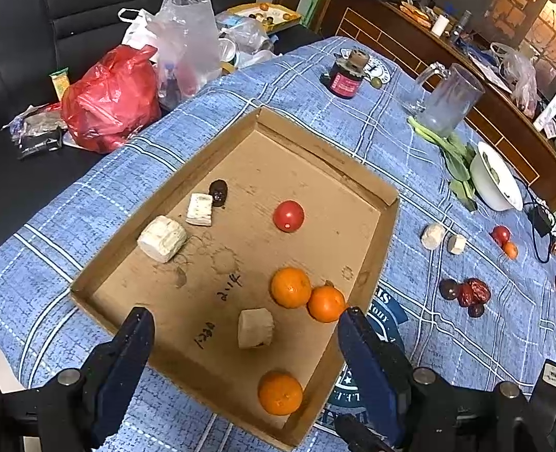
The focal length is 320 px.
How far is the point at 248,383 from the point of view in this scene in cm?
23.2

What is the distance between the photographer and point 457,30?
2.884 feet

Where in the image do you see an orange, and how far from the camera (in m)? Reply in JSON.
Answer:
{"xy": [280, 392], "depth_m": 0.215}

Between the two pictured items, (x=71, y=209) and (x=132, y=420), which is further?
(x=71, y=209)

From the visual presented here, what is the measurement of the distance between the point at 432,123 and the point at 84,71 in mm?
946

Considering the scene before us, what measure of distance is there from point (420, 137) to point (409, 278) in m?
0.312

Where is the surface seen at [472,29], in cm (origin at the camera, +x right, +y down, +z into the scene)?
(76.8, -74.4, 87.4)

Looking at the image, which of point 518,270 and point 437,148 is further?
point 437,148

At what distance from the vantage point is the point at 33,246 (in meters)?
0.219

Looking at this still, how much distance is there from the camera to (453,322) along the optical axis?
33.7cm

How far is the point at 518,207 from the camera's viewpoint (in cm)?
46.5

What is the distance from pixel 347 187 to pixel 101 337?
31.8 cm

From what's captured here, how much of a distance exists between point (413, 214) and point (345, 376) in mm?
245

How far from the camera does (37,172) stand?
23.51 inches

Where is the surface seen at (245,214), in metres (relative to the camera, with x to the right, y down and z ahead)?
(-0.032, -0.012, 0.316)

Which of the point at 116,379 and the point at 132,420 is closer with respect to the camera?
the point at 116,379

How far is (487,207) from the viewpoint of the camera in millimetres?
504

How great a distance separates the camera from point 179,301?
24.9cm
